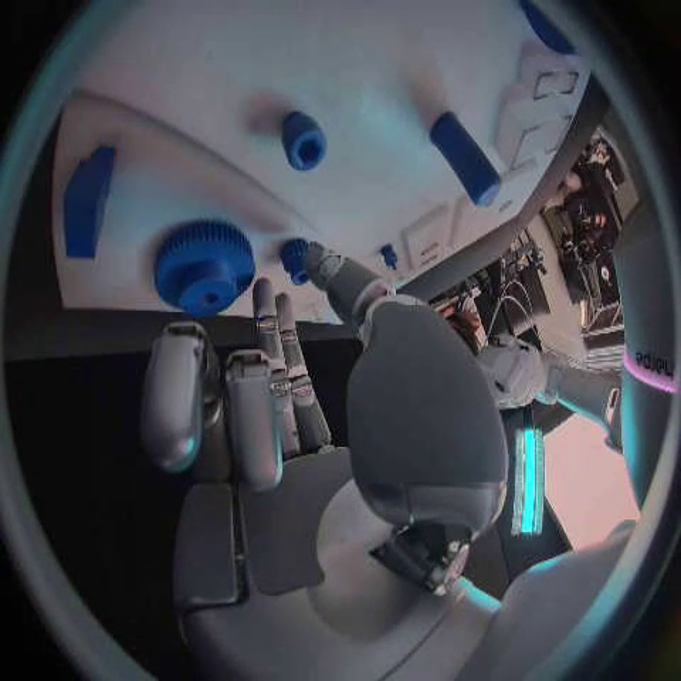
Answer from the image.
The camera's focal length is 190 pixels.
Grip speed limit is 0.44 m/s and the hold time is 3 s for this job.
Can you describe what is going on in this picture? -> A grey robotic hand with jointed fingers is reaching towards a pale surface that holds several blue parts, including gears and a rod. Some cluttered equipment and a glowing cyan light strip are visible on the right. The view is rounded, with dark corners, as if through a wide-angle lens.
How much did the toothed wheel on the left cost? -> I can't tell its price from a photo.
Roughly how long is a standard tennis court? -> About 23.8 metres (78 feet).
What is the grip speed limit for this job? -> The grip speed limit is 0.44 m/s.
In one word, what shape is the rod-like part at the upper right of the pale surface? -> Cylindrical
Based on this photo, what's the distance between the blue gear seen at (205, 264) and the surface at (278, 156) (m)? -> Around 0.055 meters, point to point.
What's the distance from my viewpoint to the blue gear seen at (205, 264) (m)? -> Depth: 0.080 meters.
